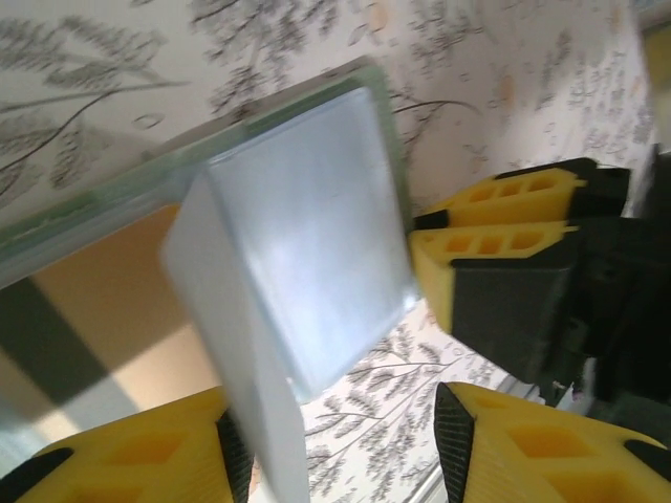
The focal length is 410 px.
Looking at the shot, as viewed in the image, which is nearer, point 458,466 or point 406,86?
point 458,466

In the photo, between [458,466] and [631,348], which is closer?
[458,466]

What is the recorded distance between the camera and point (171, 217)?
0.104 metres

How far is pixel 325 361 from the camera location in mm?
152

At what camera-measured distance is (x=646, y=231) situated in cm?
11.6

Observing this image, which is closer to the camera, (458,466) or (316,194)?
(458,466)

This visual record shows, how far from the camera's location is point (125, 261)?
99 mm

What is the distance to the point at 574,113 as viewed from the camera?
0.259 metres

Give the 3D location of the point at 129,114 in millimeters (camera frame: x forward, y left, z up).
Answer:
(100, 52, 34)

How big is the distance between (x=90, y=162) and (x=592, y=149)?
317mm

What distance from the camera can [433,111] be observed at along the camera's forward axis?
17.2 cm

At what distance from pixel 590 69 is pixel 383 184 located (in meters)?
0.207

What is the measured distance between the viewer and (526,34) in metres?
0.205

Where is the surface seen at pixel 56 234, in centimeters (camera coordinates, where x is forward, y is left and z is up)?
(9.1, 6.4, 0.4)

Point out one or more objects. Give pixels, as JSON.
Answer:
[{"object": "pale sheet", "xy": [226, 315]}]

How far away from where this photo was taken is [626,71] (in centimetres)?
30.1

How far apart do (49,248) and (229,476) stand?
0.063 metres
